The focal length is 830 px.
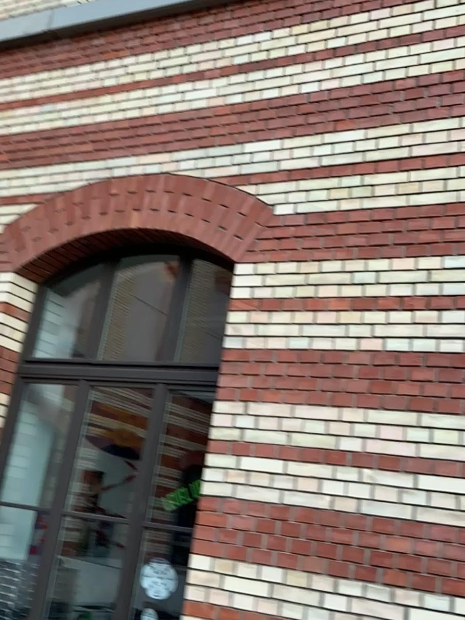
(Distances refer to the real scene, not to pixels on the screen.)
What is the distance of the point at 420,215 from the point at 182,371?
1.63m

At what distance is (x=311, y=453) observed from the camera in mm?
4086

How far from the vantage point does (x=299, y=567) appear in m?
3.95

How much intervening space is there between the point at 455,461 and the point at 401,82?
206 cm

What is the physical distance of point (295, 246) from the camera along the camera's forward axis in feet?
14.7

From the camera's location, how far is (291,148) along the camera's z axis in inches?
186

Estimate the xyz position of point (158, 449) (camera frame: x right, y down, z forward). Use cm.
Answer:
(-42, 79, 479)

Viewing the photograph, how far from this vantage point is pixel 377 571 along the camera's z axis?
12.4ft

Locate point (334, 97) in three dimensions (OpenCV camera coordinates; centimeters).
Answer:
(59, -121, 469)

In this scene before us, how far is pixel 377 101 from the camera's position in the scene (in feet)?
14.9

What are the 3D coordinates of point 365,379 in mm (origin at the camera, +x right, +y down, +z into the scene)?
(648, 335, 4074)

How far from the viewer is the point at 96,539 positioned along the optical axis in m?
4.86

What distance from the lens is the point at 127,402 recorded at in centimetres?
503

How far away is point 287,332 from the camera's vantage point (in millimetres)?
4352
